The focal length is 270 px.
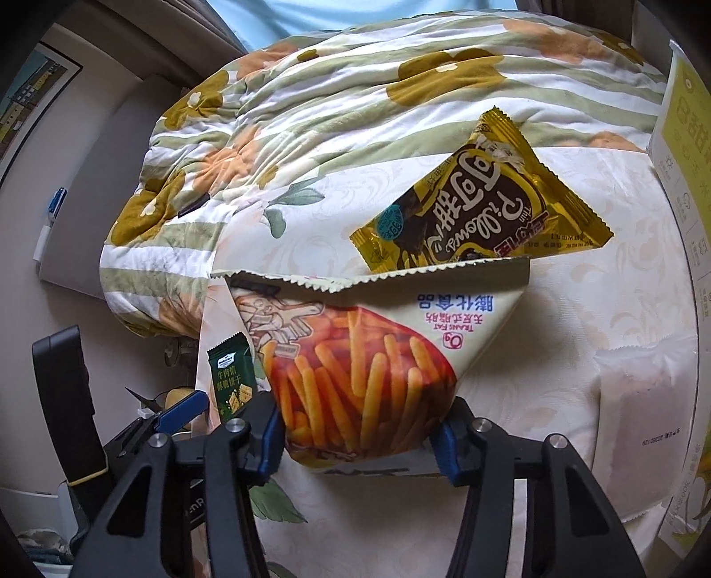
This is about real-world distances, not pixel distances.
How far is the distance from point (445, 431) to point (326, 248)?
0.489 ft

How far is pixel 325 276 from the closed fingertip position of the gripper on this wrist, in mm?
83

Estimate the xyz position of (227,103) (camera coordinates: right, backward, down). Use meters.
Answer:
(-0.454, -0.689, -0.696)

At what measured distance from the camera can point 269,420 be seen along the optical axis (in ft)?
0.267

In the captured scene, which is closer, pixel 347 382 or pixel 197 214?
pixel 347 382

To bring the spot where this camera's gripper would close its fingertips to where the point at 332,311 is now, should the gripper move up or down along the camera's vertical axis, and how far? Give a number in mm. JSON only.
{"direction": "up", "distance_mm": 34}

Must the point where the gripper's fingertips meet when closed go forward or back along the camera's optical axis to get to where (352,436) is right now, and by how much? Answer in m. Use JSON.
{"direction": "back", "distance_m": 0.051}

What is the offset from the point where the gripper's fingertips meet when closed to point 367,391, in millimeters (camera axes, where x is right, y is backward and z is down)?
(2, 52, -10)

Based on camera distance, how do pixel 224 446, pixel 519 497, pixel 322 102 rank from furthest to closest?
pixel 322 102
pixel 519 497
pixel 224 446

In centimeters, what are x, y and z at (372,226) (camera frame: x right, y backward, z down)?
(0.9, -14.7, -4.2)

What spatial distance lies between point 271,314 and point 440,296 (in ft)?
0.192

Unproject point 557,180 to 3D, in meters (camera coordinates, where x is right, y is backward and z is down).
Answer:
(0.084, -0.082, -0.051)

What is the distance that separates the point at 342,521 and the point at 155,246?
79.5 centimetres

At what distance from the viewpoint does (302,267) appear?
0.651ft

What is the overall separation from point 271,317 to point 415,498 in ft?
0.431

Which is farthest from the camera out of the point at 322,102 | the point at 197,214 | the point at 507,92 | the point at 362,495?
the point at 197,214

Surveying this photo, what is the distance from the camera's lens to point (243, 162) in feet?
2.033

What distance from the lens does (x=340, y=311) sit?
0.091 meters

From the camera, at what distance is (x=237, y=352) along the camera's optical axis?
197 mm

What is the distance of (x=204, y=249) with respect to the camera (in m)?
0.582

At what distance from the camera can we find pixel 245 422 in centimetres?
7.7

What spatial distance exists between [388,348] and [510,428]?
0.097m

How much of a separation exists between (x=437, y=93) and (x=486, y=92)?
97mm

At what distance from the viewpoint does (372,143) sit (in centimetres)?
44.4

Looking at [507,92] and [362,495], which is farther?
[507,92]

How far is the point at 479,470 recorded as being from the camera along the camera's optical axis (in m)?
0.061

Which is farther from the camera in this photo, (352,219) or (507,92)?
(507,92)
